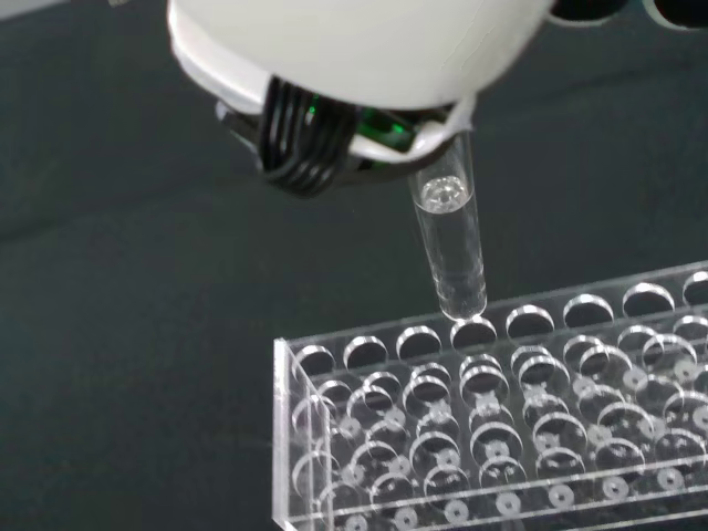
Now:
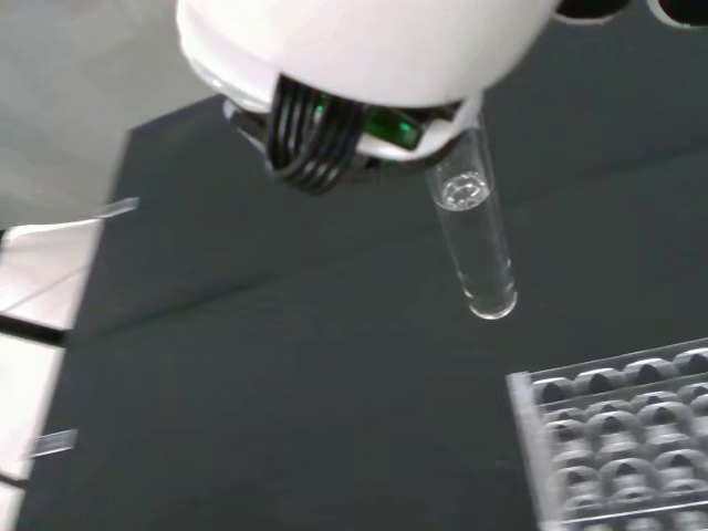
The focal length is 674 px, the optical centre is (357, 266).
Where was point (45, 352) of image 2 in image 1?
out of view
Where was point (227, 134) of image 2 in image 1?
[19, 59]
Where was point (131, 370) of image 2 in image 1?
out of view
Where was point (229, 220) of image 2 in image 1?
[4, 157]
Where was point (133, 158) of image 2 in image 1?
out of view
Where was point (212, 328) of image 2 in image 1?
out of view
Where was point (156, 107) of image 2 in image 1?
out of view
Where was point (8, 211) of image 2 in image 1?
out of view
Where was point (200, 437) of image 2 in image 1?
out of view
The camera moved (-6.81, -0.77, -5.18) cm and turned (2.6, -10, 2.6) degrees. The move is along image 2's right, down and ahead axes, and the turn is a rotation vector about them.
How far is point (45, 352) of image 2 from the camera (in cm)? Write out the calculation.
In image 1: out of view, so can't triangulate
Estimated depth ≈ 80.3 cm
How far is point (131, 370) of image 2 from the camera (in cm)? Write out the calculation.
In image 1: out of view, so can't triangulate
Estimated depth ≈ 59.2 cm
